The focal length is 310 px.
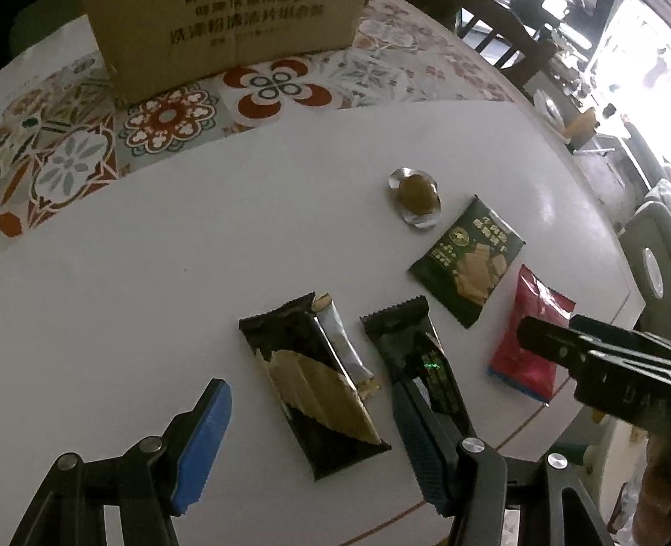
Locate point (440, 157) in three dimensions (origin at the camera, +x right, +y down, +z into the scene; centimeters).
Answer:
(8.2, -9.0, 21.9)

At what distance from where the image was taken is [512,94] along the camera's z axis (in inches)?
11.94

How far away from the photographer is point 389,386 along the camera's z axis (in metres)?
0.150

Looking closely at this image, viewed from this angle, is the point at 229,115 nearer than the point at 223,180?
No

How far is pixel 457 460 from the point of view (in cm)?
6.7

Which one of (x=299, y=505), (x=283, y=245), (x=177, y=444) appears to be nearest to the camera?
(x=177, y=444)

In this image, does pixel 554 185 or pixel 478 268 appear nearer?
pixel 478 268

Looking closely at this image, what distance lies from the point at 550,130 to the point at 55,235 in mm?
510

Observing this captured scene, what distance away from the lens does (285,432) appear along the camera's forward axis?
134 mm

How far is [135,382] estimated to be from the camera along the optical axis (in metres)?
0.127

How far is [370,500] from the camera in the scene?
12.8 centimetres

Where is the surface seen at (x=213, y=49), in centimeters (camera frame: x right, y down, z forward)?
(-9.3, -18.5, 18.8)

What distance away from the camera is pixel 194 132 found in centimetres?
18.9

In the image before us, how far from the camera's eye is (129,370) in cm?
12.9

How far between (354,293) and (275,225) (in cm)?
5.9

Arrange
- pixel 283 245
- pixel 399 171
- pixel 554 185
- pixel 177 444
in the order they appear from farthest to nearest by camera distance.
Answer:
pixel 554 185 > pixel 399 171 > pixel 283 245 > pixel 177 444

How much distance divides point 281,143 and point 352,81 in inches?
4.20

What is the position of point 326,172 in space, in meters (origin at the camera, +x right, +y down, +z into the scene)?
(-0.005, -0.065, 0.193)

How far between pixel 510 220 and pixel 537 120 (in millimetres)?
213

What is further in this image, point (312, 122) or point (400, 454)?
point (312, 122)

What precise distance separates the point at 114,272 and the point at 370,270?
14.8 centimetres

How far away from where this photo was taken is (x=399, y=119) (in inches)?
8.97

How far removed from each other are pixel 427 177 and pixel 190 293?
0.166 m
